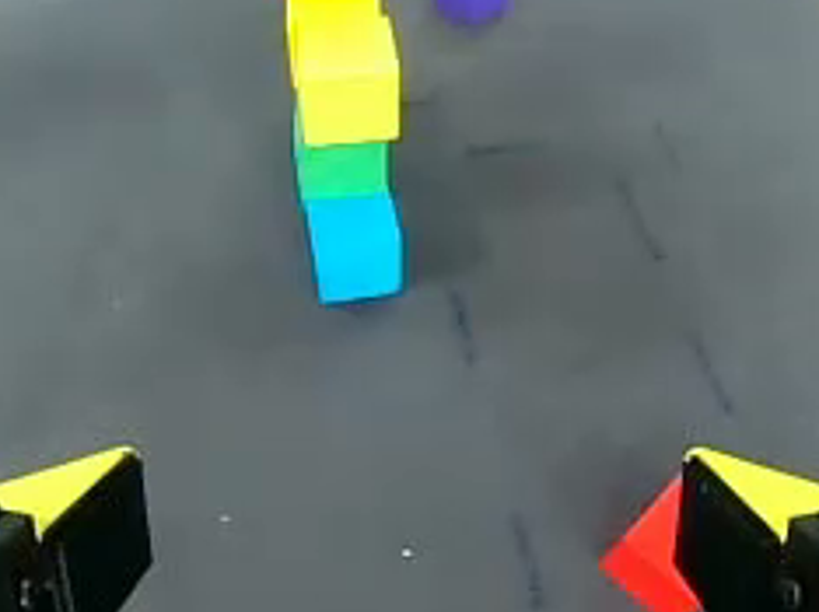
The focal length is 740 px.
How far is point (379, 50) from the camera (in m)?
0.222
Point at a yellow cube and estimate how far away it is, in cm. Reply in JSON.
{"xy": [351, 68], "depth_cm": 21.8}
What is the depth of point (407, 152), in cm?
32.2
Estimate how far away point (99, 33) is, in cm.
39.0
